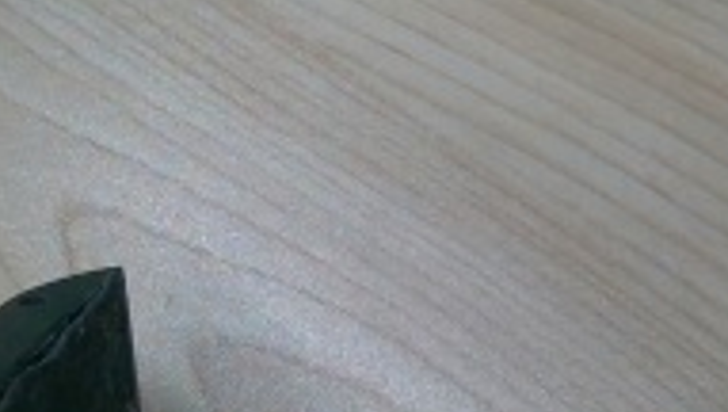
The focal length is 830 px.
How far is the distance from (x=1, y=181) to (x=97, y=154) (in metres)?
0.014

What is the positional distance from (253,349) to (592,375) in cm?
4.2

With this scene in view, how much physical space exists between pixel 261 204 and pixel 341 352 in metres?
0.025

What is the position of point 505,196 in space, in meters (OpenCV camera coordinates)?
(0.020, -0.001, 0.114)

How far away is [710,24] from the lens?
5.00 inches

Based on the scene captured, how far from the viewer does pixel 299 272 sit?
0.110 m

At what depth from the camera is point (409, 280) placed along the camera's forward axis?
10.8cm

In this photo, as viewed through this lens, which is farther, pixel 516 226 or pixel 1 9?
pixel 1 9

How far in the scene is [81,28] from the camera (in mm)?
136

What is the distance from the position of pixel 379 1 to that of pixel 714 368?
75mm

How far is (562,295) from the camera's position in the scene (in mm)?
105

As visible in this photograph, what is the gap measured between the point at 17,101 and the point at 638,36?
95mm

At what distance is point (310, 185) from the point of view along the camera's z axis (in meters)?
0.117

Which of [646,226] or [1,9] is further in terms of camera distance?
[1,9]

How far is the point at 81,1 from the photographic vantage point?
139mm

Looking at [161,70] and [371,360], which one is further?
[161,70]

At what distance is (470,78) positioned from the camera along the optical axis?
125 millimetres

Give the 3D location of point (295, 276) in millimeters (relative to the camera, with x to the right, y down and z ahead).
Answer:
(-9, 9, 110)

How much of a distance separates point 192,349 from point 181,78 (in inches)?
1.74

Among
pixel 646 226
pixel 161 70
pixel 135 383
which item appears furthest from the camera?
pixel 161 70

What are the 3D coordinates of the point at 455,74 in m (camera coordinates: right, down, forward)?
(0.014, -0.020, 0.126)

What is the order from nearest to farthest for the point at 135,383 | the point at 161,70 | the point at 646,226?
the point at 135,383 < the point at 646,226 < the point at 161,70

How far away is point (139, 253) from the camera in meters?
0.113
